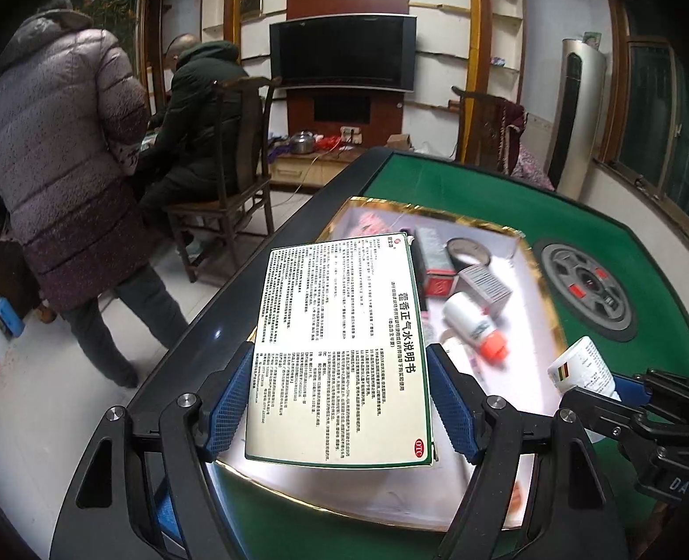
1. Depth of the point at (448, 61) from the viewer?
It's about 146.2 centimeters away.
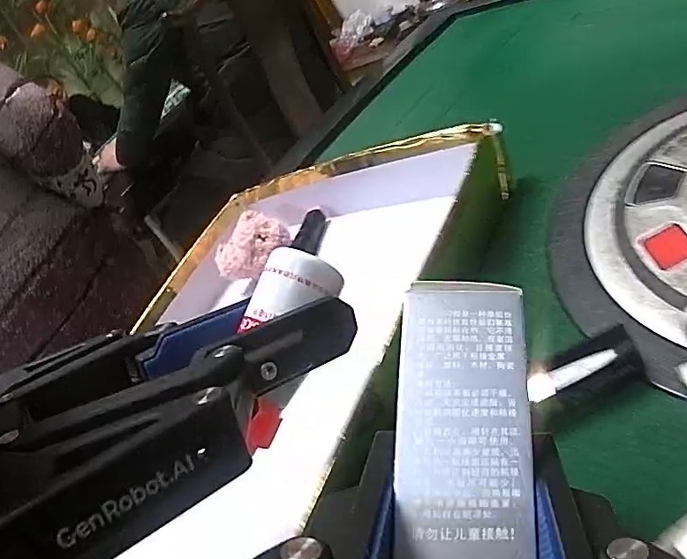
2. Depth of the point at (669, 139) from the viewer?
It's about 25.2 centimeters away.
